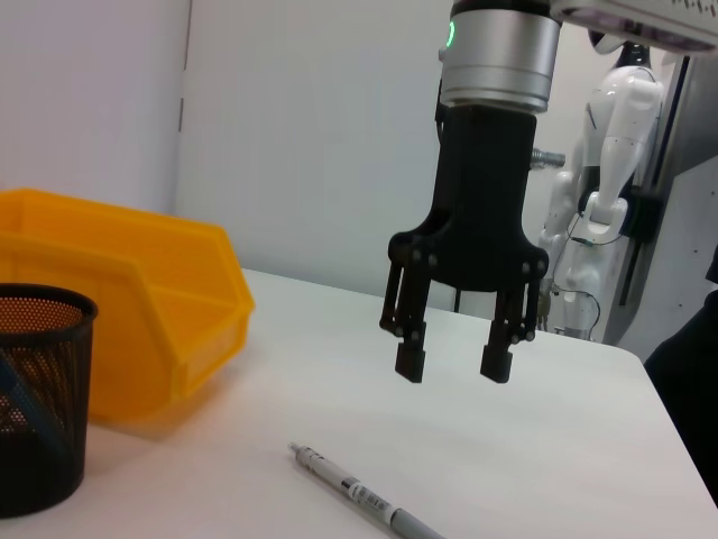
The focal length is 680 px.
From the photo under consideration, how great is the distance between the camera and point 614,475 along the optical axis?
0.506 meters

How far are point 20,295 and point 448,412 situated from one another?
0.334 m

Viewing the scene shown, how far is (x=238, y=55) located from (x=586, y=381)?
579 millimetres

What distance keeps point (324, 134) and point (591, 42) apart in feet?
4.881

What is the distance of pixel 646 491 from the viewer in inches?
19.40

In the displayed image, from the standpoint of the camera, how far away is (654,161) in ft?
6.395

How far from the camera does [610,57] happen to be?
2.415 metres

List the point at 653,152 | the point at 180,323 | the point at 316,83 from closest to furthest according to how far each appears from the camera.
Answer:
the point at 180,323
the point at 316,83
the point at 653,152

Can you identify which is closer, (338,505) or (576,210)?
(338,505)

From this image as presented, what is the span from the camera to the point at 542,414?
59.3cm

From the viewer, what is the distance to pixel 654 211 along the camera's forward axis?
6.412 feet

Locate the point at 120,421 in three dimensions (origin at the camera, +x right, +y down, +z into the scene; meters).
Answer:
(-0.158, 0.102, 0.471)

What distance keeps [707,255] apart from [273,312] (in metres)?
1.616

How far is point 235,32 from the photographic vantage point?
2.891ft

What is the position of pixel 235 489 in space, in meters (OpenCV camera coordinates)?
(-0.070, 0.131, 0.415)

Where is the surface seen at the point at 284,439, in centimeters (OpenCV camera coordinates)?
(-4.7, 11.8, 48.1)

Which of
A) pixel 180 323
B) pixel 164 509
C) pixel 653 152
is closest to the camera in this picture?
pixel 164 509

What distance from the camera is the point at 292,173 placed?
90.1 cm

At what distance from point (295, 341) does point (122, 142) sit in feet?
1.078

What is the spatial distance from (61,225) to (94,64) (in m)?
0.219

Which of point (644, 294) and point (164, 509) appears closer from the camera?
point (164, 509)

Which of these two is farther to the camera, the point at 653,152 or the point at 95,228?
the point at 653,152

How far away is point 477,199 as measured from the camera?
365mm
